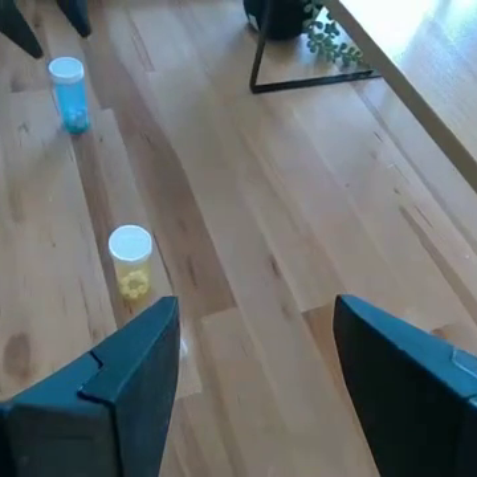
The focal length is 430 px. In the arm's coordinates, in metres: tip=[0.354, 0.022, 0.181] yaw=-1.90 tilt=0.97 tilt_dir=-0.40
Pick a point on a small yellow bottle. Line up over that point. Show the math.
Small yellow bottle: pixel (130, 239)
Spot straight below the gripper: (208, 445)
Offset right in the image ≈ -0.056 m
Offset up in the image ≈ 0.106 m
Image right, in the arm's axes = (cos(yaw), sin(yaw)) = (cos(-1.90), sin(-1.90)) = (-0.323, -0.946)
Image up, in the arm's axes = (-sin(yaw), cos(yaw)) = (0.946, -0.323)
Move = offset right × image right + offset up × image up = -0.056 × (-0.323, -0.946) + 0.106 × (0.946, -0.323) = (0.118, 0.019) m
Target = tip + move = (0.354, 0.022) + (0.118, 0.019) = (0.472, 0.041) m
Distance to move = √(0.118² + 0.019²) = 0.120 m
Lined up before moving (within 0.02 m)? 0.120 ≥ 0.02, so no
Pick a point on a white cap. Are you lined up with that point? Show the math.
White cap: pixel (65, 66)
Spot straight below the gripper: (208, 445)
Offset right in the image ≈ -0.129 m
Offset up in the image ≈ 0.264 m
Image right, in the arm's axes = (cos(yaw), sin(yaw)) = (cos(-1.90), sin(-1.90)) = (-0.323, -0.946)
Image up, in the arm's axes = (-sin(yaw), cos(yaw)) = (0.946, -0.323)
Move = offset right × image right + offset up × image up = -0.129 × (-0.323, -0.946) + 0.264 × (0.946, -0.323) = (0.291, 0.037) m
Target = tip + move = (0.354, 0.022) + (0.291, 0.037) = (0.645, 0.059) m
Distance to move = √(0.291² + 0.037²) = 0.293 m
Lined up (within 0.02 m)? 0.293 ≥ 0.02, so no
